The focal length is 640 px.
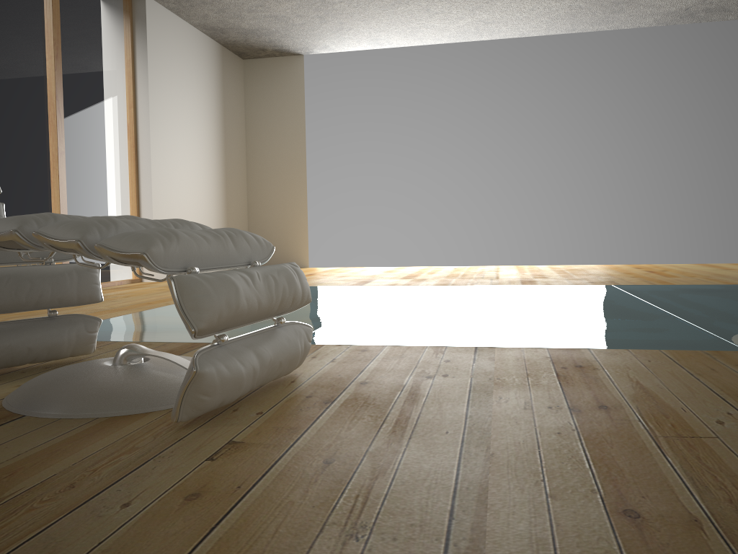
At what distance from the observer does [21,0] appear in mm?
4221

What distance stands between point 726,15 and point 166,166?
18.3ft

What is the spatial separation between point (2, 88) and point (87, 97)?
34.1 inches

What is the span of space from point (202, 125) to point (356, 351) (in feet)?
16.3

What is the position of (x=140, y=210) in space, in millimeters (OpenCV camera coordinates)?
(-1972, -411, 5523)

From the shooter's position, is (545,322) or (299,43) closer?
(545,322)

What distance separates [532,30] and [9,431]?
6.48 meters

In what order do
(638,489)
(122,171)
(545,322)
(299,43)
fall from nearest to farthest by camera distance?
(638,489) → (545,322) → (122,171) → (299,43)

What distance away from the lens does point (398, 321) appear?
8.92 ft

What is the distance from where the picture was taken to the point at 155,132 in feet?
18.2

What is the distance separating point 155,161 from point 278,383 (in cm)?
441

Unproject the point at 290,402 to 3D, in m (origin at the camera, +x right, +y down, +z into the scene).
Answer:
(-0.18, 0.32, 1.43)

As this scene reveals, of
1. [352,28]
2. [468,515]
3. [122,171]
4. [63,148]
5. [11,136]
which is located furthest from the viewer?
[352,28]

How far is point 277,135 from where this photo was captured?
745 cm

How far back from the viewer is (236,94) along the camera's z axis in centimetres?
729

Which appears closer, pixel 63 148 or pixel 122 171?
pixel 63 148

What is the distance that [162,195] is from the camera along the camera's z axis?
5.66 metres

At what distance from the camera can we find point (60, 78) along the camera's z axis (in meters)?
4.56

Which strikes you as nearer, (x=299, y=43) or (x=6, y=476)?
(x=6, y=476)

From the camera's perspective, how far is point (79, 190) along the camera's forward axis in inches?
188

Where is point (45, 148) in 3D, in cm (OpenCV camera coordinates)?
(-224, -76, 443)

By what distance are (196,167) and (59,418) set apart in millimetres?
5218

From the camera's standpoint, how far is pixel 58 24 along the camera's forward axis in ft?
14.9
